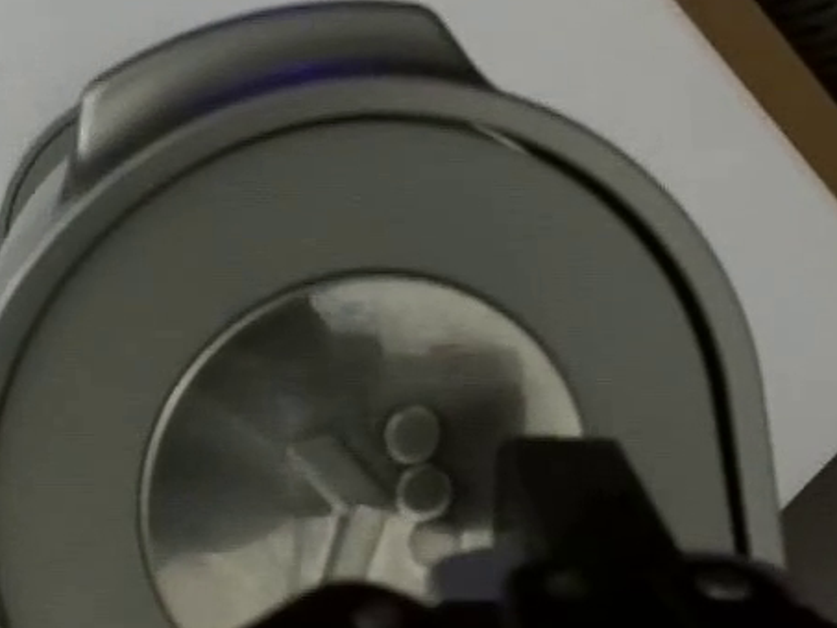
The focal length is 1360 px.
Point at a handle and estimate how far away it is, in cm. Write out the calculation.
Pixel: (170, 82)
Endpoints: (78, 124), (444, 27)
Size in the image = sqrt((444 - 78)**2 + (124 - 27)**2) = 379 px
Actual size ~ 5.0 cm
Distance = focal length * actual size / size in the image = 1360 * 5.0 / 379 = 17.9 cm
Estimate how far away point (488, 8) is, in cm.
48.9
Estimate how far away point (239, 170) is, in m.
0.174
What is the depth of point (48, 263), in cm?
17.1
